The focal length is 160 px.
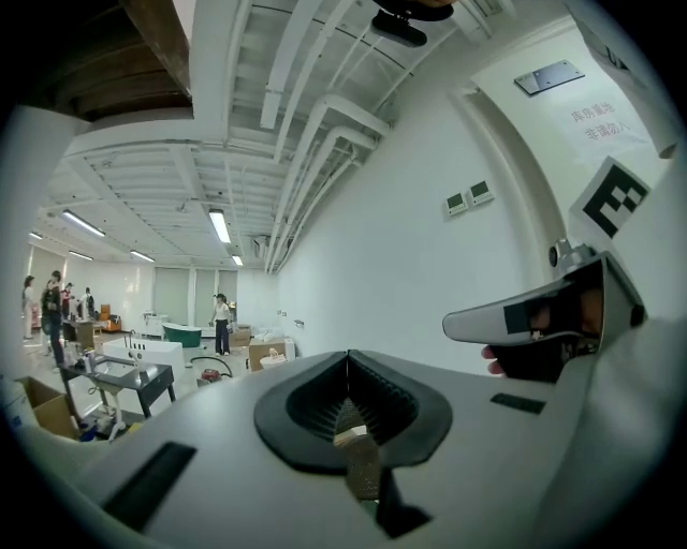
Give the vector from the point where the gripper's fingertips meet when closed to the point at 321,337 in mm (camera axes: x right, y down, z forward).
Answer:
(-278, 713, 1682)

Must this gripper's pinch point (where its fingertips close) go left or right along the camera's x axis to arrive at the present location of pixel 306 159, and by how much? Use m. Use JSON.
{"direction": "left", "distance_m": 0.337}

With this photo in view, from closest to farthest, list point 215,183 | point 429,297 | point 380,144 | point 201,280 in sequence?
point 429,297, point 380,144, point 215,183, point 201,280

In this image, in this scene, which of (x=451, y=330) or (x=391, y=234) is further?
(x=391, y=234)

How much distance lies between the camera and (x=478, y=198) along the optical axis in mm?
485

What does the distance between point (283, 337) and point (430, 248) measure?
3299mm

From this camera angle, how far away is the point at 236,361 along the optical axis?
2.936 m

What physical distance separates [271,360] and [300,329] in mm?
729

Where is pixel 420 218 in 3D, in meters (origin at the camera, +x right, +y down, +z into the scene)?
(0.376, -0.266, 0.743)

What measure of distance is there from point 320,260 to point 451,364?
1.626 meters

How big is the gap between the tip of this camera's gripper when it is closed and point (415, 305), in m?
0.735

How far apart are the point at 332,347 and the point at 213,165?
2.407m

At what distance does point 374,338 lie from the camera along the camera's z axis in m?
1.012

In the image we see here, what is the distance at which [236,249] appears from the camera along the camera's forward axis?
11.670ft

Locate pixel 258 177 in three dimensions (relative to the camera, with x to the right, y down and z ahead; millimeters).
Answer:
(-1062, -1158, 1687)

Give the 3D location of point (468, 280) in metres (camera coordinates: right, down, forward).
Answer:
(0.473, 0.034, 0.532)

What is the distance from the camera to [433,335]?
2.134ft

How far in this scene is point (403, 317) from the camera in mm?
814

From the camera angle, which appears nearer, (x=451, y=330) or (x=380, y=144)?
(x=451, y=330)

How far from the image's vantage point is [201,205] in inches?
67.72

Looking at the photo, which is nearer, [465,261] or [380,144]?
[465,261]

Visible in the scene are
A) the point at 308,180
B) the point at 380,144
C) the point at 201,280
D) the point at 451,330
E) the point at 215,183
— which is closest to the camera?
the point at 451,330

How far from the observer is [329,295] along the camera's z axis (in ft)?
5.438

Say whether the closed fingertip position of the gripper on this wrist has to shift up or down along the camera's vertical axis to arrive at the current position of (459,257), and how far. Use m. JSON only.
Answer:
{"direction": "up", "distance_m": 0.108}

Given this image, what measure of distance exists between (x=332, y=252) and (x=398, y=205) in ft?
2.950

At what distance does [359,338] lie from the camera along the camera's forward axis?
115.9 centimetres

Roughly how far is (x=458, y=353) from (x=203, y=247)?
475.1 centimetres
